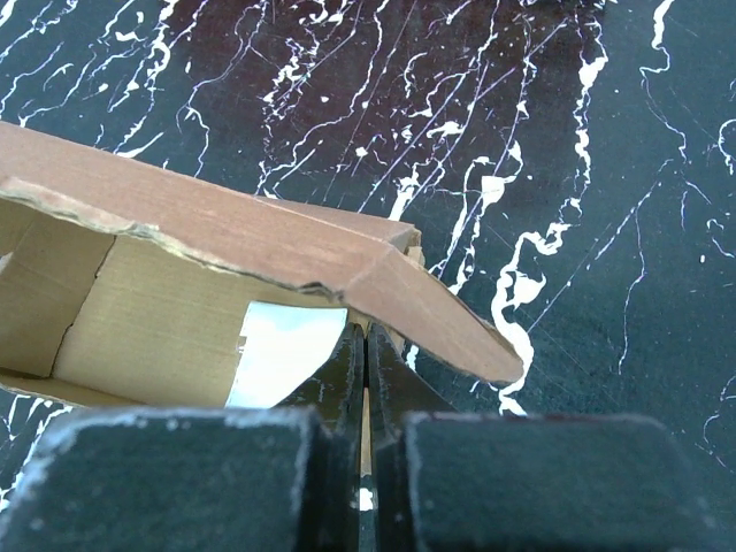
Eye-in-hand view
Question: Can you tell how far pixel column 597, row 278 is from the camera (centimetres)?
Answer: It's 23.1cm away.

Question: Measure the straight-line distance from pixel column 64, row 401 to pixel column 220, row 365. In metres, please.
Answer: Just about 0.066m.

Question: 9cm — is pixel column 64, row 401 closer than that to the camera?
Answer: nope

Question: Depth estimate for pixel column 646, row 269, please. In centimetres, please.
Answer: Roughly 23.1cm from the viewpoint.

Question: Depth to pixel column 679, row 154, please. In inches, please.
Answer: It's 10.0in away.

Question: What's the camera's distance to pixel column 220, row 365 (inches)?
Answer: About 8.8in from the camera.

